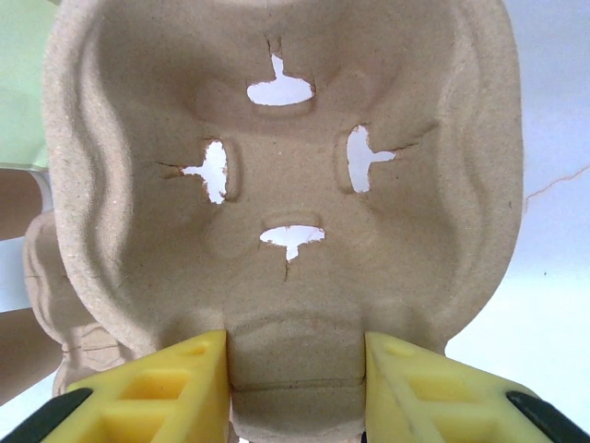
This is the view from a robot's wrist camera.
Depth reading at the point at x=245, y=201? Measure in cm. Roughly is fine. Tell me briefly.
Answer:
It's 12 cm away.
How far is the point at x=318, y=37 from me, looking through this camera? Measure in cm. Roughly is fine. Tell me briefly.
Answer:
10 cm.
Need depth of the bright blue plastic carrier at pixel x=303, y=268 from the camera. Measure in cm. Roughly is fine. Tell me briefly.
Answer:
I can't tell, because I don't see any bright blue plastic carrier.
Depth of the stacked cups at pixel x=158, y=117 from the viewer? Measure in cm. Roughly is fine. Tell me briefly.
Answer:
I can't find the stacked cups in this picture.
